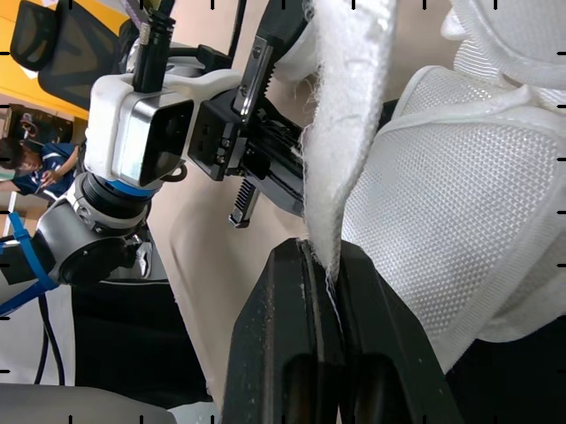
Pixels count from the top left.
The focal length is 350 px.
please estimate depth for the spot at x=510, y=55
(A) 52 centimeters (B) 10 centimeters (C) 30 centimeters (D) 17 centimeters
(B) 10 centimeters
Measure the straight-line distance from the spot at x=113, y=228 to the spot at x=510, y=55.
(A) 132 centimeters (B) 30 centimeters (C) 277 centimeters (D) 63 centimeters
(B) 30 centimeters
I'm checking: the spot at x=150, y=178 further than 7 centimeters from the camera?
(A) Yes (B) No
(A) Yes
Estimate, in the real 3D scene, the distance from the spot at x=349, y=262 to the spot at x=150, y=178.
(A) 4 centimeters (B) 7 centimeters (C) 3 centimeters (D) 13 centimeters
(D) 13 centimeters
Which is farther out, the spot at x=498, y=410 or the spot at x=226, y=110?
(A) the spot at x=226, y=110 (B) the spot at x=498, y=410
(A) the spot at x=226, y=110
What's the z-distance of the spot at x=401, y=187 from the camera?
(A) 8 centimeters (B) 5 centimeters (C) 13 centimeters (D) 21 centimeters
(C) 13 centimeters
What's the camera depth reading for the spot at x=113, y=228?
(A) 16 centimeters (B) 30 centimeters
(B) 30 centimeters
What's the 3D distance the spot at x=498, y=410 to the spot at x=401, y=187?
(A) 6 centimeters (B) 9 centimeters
(B) 9 centimeters
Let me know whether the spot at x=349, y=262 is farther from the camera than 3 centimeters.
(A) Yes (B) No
(A) Yes
